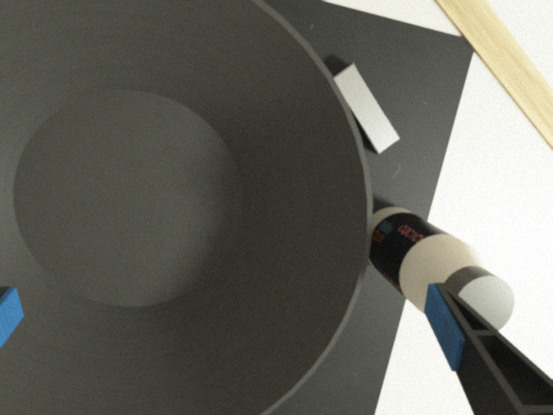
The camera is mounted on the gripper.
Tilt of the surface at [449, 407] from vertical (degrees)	90 degrees
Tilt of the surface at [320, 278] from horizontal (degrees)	52 degrees
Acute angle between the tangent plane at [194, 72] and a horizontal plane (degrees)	49 degrees
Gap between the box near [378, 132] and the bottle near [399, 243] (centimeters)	4 cm
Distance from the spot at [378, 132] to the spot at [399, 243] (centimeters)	7 cm
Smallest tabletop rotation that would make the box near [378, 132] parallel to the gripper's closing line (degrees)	55 degrees
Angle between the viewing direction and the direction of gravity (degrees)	16 degrees
